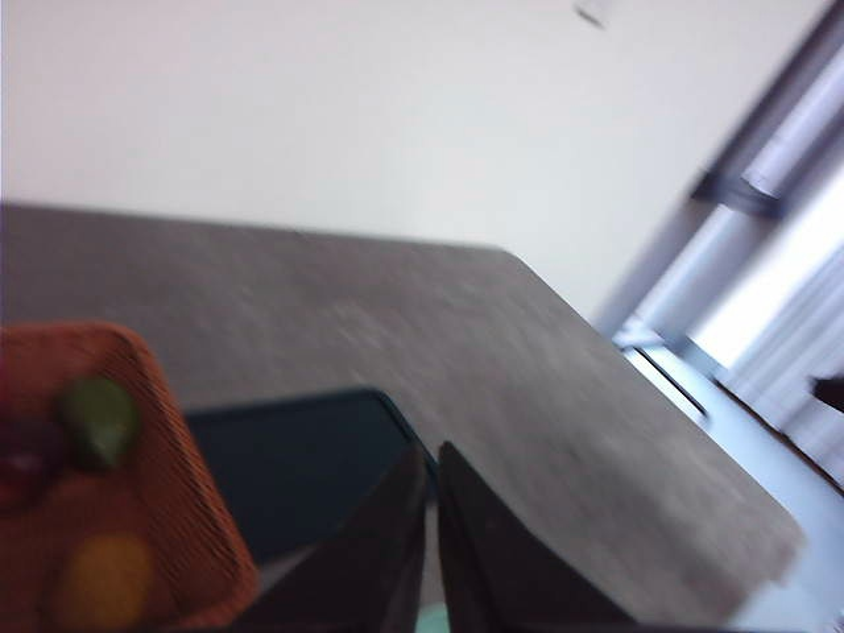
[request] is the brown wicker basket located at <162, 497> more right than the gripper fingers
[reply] no
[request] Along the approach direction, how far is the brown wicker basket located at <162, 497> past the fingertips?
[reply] 271 mm
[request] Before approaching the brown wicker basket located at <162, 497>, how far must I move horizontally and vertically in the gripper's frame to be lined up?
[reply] left: 203 mm / down: 214 mm
